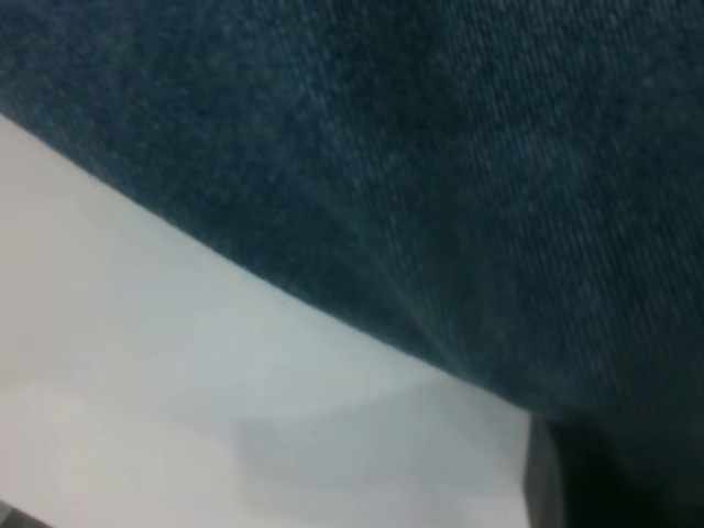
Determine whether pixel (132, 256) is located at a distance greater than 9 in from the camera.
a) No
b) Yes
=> a
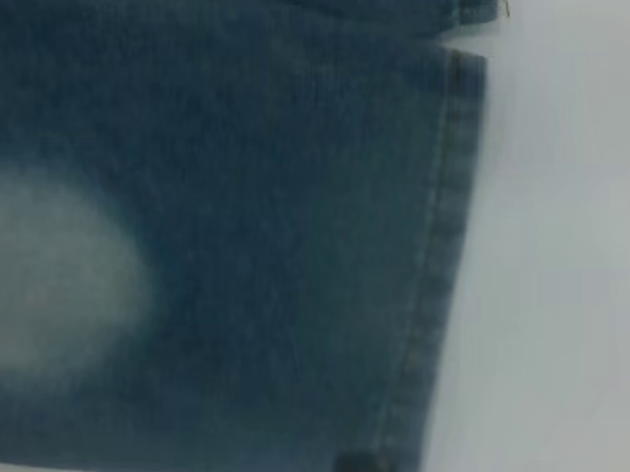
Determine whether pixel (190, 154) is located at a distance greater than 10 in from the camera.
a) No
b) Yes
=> b
